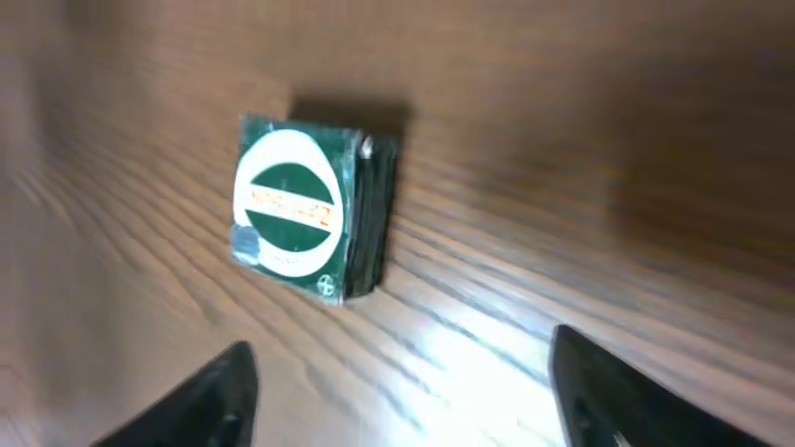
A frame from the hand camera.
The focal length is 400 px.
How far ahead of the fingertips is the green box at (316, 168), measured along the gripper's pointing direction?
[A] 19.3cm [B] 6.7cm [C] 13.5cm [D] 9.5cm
B

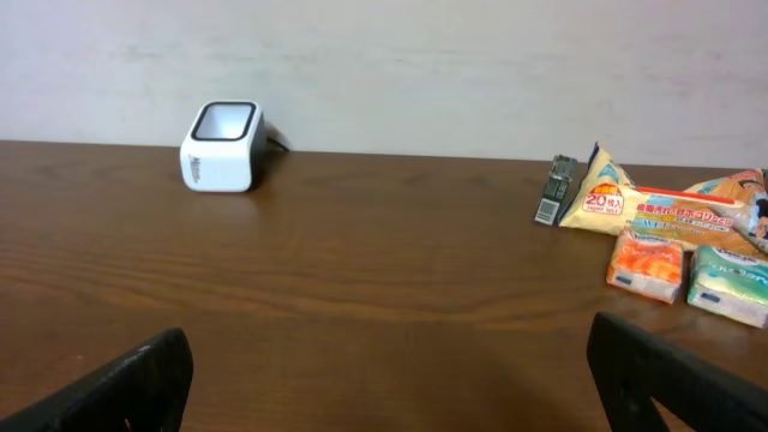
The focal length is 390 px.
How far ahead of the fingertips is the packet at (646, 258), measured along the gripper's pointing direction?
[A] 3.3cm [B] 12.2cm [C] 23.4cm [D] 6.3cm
C

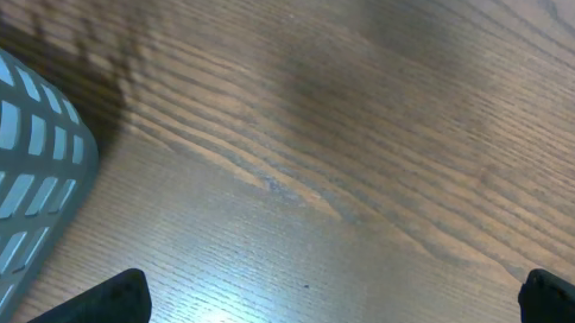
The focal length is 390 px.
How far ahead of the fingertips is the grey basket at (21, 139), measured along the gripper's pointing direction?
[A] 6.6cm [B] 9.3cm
B

